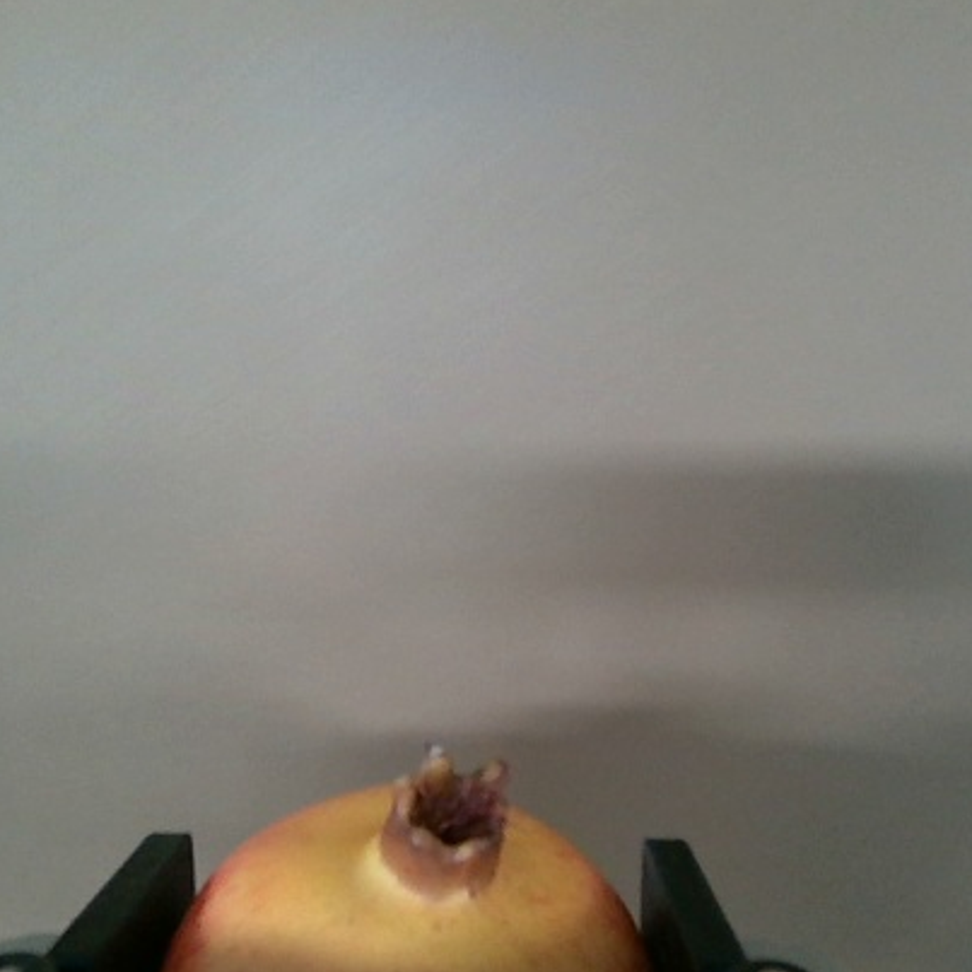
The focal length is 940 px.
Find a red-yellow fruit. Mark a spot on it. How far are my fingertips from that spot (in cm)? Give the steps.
Where the fingertips would meet: pixel (424, 871), depth ≈ 16.4 cm
Red-yellow fruit: pixel (370, 956), depth ≈ 10.9 cm
Forward = object depth − fingertip depth = 10.9 − 16.4 = -5.5 cm
Right of the fingertips ≈ -0.3 cm
Down from the fingertips ≈ -1.0 cm
Straight-line distance = √(forward² + right² + down²) = √((-5.5)² + (-0.3)² + (-1.0)²) = 5.6 cm
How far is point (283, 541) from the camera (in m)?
0.22
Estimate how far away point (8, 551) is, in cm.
23.1
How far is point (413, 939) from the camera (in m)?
0.11
